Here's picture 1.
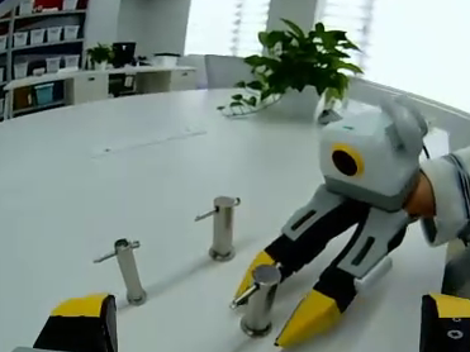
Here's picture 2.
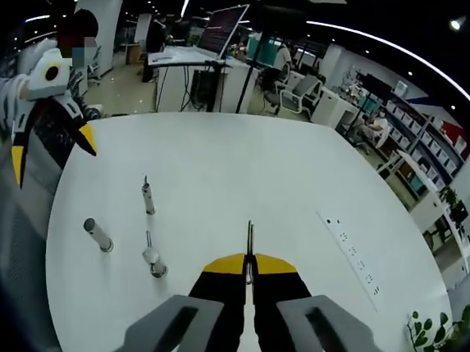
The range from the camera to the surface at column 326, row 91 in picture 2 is two hundred seventy-four centimetres.
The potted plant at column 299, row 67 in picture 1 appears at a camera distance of eighty-two centimetres.
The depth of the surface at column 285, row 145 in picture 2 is fifty-four centimetres.
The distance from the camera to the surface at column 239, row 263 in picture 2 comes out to nine centimetres.
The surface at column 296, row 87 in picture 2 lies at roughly two hundred thirty centimetres from the camera.
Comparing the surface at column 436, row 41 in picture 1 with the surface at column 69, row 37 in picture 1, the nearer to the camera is the surface at column 436, row 41 in picture 1.
